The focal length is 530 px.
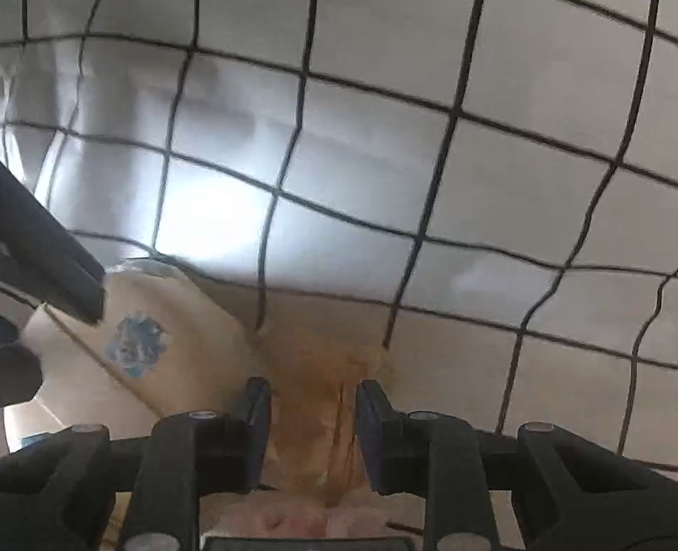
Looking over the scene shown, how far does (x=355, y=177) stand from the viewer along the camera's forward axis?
16.6 centimetres

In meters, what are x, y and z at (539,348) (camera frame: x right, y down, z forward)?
(0.078, 0.028, 0.194)

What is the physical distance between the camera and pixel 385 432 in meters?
0.095

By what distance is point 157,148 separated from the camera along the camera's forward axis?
184 millimetres

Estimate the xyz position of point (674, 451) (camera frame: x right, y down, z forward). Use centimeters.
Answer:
(14.3, 7.5, 18.3)

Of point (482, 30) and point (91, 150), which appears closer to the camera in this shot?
point (482, 30)

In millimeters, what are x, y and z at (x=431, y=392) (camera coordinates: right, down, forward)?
(35, 44, 197)

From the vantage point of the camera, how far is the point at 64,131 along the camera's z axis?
19.2cm

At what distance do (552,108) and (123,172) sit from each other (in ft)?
0.500

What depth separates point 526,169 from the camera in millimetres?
148

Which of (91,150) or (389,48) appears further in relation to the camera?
(91,150)

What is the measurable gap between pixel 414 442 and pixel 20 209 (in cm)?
9.3

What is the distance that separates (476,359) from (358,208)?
0.075 meters

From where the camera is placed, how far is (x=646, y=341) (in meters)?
0.192

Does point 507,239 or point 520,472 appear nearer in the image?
point 520,472

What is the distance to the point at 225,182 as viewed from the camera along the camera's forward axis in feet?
0.596

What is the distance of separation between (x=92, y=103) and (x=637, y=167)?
0.649 ft

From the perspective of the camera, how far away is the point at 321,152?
164 mm

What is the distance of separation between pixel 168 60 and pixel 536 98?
4.94 inches

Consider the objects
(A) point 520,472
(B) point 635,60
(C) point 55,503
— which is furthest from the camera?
(B) point 635,60

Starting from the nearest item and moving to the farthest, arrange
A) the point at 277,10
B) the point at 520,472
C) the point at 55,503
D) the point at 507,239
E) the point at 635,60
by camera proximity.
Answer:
1. the point at 55,503
2. the point at 520,472
3. the point at 635,60
4. the point at 277,10
5. the point at 507,239

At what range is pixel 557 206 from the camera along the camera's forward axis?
0.517 feet

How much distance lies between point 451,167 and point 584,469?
0.331ft
